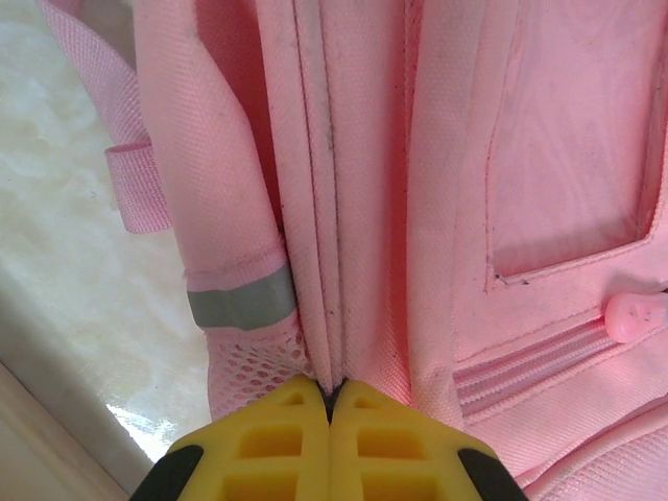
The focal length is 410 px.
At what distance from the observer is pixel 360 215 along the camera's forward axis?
3.98 inches

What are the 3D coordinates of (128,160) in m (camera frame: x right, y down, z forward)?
(-0.063, -0.030, 0.129)

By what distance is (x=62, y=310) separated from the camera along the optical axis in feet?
0.478

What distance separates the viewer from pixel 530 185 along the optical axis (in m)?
0.164

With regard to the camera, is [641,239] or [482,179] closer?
[482,179]

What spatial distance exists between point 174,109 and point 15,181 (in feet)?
0.292

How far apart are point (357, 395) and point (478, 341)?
0.086m

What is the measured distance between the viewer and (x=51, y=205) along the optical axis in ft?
0.458

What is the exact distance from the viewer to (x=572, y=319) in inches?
7.03

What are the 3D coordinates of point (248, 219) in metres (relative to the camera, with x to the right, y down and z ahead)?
(-0.018, -0.008, 0.092)

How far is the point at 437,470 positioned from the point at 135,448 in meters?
0.142

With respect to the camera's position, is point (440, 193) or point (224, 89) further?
point (440, 193)

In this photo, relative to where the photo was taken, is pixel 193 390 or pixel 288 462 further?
pixel 193 390

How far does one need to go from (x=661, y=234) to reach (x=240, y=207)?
19.9 cm

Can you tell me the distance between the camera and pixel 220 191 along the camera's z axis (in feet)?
0.294

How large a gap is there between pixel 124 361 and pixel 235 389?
0.075m

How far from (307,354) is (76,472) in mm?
123

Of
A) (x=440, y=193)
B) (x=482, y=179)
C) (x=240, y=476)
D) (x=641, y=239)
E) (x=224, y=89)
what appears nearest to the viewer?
(x=240, y=476)

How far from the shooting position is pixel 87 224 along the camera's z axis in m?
0.144

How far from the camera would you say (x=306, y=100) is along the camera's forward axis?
8.8 centimetres

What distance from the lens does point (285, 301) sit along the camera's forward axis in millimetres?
95

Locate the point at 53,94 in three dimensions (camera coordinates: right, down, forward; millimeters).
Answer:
(-91, -53, 135)

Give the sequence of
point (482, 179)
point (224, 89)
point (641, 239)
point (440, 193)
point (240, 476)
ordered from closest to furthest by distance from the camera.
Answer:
point (240, 476)
point (224, 89)
point (440, 193)
point (482, 179)
point (641, 239)
